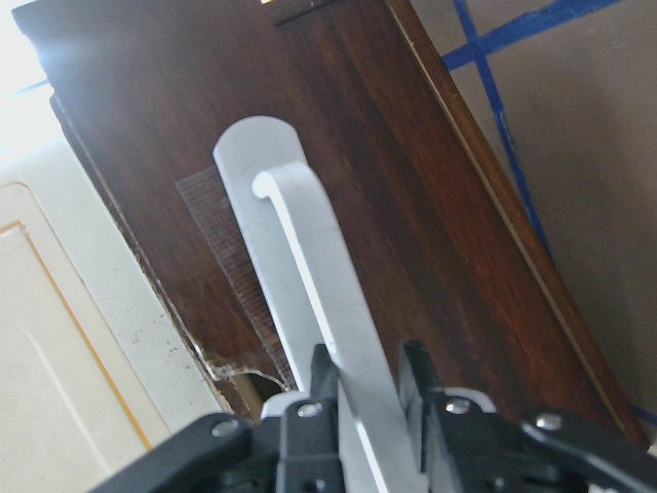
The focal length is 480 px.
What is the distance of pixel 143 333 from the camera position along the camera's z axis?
25.0 centimetres

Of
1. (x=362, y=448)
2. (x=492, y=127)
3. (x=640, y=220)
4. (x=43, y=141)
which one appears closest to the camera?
(x=362, y=448)

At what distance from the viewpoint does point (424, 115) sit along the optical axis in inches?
11.14

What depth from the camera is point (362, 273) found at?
267 mm

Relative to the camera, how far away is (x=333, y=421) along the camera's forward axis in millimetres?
106

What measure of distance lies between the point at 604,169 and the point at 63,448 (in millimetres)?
296

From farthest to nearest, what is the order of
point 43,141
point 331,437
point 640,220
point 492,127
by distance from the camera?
point 492,127 > point 43,141 > point 640,220 > point 331,437

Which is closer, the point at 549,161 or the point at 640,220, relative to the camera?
the point at 640,220

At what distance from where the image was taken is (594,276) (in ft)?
0.88

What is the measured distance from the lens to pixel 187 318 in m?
0.16

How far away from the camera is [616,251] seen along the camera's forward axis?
0.24 m

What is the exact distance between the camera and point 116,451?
0.793 feet

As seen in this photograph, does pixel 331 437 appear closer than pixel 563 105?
Yes

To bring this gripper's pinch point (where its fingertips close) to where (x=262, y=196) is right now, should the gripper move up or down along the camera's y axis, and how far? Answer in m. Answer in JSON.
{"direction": "up", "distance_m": 0.053}

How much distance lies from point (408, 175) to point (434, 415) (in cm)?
18.8

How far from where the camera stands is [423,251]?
27.6 centimetres

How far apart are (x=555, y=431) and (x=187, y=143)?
0.442 ft

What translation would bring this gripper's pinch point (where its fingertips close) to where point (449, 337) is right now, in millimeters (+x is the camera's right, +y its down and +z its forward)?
(53, 14, 116)

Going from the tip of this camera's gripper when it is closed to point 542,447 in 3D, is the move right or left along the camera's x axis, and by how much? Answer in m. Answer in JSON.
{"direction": "right", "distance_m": 0.031}

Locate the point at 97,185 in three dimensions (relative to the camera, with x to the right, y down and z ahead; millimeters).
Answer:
(-78, -19, 156)

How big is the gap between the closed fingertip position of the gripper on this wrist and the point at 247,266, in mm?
52

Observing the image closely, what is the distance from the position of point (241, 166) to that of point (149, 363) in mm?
146

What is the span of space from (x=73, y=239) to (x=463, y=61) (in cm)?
23.2

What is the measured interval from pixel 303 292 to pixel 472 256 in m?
0.16

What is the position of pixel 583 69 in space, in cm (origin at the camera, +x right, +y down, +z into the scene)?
(10.7, -7.6, 20.9)

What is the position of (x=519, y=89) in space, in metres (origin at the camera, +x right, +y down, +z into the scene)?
(0.094, -0.080, 0.247)

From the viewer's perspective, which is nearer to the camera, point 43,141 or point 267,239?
point 267,239
